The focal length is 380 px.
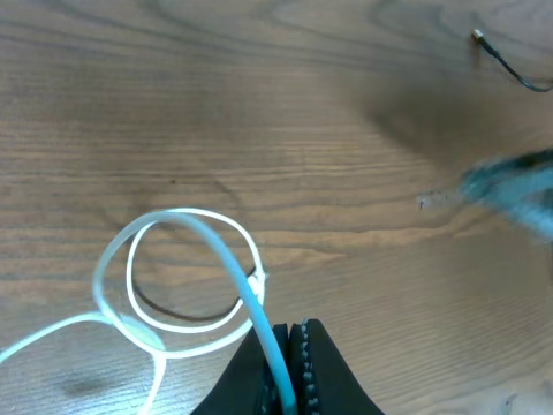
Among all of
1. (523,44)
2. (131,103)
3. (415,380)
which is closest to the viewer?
(131,103)

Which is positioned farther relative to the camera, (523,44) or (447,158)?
(523,44)

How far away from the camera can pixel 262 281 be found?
32.3 cm

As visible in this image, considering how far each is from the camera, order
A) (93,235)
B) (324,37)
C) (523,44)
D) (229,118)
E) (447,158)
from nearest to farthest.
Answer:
(93,235) < (229,118) < (324,37) < (447,158) < (523,44)

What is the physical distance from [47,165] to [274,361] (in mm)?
276

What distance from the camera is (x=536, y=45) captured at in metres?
0.523

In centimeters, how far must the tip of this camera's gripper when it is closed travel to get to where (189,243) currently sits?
22.5

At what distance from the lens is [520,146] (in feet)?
1.552

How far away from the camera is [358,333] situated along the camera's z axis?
1.141ft

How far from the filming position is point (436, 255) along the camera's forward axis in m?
0.395

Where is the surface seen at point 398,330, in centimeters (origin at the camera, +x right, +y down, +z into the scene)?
(12.0, 12.1, 36.4)

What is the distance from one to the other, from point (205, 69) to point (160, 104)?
54mm

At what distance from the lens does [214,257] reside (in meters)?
0.313

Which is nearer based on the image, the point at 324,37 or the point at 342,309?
the point at 342,309

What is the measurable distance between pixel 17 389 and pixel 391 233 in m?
0.330

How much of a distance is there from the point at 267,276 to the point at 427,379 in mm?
199

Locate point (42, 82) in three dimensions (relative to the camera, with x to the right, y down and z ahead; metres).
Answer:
(-0.179, -0.095, 0.289)

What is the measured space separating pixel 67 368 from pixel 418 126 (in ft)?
1.308

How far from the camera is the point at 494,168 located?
27.4 cm

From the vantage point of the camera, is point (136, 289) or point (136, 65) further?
point (136, 65)

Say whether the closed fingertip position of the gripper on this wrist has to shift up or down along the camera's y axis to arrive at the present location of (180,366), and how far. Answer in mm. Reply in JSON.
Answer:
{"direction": "down", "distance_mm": 88}

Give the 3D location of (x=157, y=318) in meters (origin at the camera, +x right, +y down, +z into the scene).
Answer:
(-0.091, 0.085, 0.290)

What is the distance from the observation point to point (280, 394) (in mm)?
68

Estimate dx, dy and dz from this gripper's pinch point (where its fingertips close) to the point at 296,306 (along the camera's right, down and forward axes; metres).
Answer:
(0.016, 0.053, 0.236)

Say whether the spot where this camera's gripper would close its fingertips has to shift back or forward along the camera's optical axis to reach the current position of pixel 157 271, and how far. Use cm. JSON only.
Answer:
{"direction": "forward", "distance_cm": 20.0}

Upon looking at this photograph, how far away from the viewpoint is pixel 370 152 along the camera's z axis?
0.387 meters

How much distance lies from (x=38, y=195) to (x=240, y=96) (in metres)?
0.182
